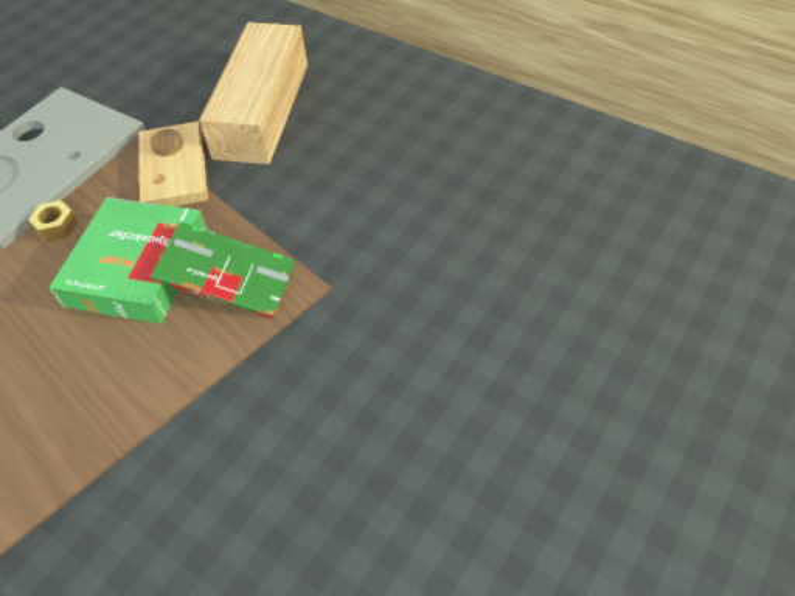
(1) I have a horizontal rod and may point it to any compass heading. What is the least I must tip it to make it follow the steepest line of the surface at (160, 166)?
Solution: Around 1°.
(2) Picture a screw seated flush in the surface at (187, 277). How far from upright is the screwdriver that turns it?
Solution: Around 16°.
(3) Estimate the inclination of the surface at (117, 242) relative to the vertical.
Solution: Around 90°.
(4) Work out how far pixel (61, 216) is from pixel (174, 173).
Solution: Around 9 cm.
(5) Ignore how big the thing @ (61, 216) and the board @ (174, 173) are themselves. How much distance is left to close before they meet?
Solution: Around 5 cm.
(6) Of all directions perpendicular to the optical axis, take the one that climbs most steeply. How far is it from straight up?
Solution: Around 54°.
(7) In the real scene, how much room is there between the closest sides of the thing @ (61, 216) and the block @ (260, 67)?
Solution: Around 11 cm.
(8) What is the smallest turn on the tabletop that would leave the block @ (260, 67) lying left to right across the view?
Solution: Around 81°.
